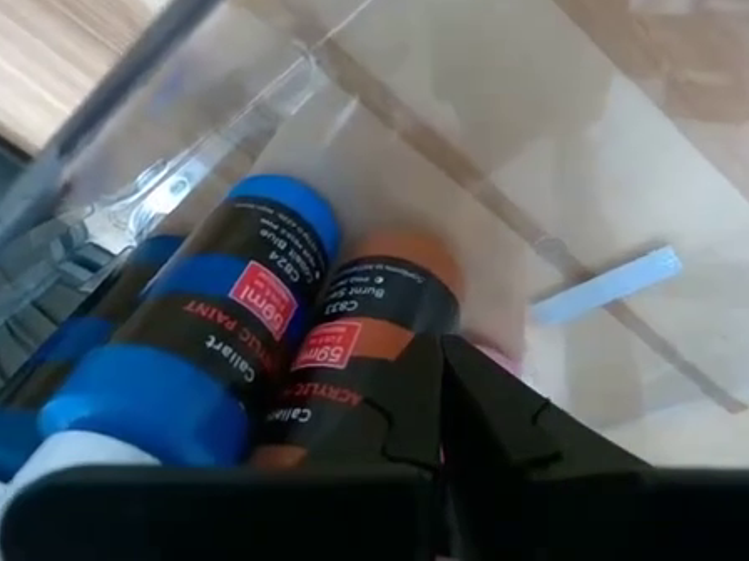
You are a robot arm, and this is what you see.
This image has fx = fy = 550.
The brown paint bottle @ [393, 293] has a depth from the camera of 12.1 centimetres.
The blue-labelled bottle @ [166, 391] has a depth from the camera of 8.7 centimetres.
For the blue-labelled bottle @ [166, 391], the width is 3.2 centimetres.
